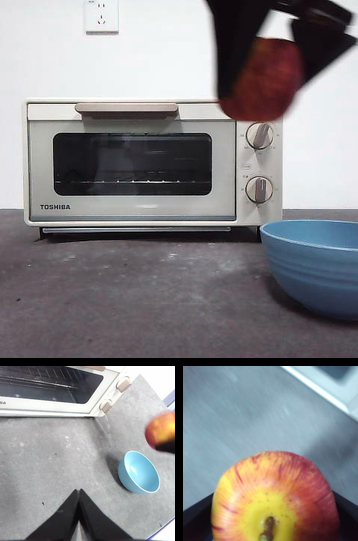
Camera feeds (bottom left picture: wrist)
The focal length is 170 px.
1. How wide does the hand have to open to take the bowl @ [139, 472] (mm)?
115 millimeters
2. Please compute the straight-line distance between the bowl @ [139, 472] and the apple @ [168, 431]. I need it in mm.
303 millimeters
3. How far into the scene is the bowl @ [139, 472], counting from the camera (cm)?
48.9 centimeters
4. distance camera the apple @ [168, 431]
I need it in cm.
20.6 centimeters
